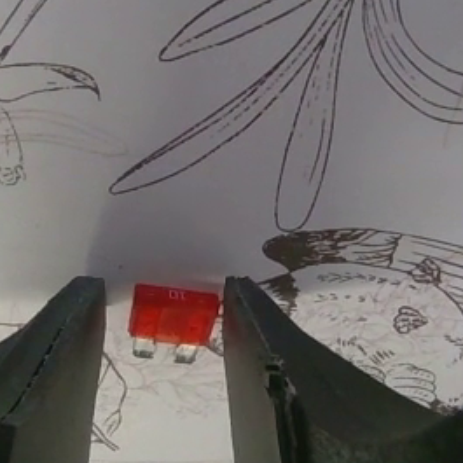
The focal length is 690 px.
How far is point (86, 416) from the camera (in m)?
0.12
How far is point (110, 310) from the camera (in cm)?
15.4
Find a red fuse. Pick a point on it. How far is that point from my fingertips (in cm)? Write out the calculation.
Where the fingertips would meet: at (146, 293), depth ≈ 14.9 cm
Red fuse: at (170, 315), depth ≈ 15.1 cm
Forward = object depth - fingertip depth = 15.1 - 14.9 = 0.2 cm
Right of the fingertips ≈ 0.5 cm
Down from the fingertips ≈ 0.5 cm
Total distance = sqrt(forward^2 + right^2 + down^2) = sqrt(0.2^2 + 0.5^2 + 0.5^2) = 0.7 cm
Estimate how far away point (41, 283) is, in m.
0.15
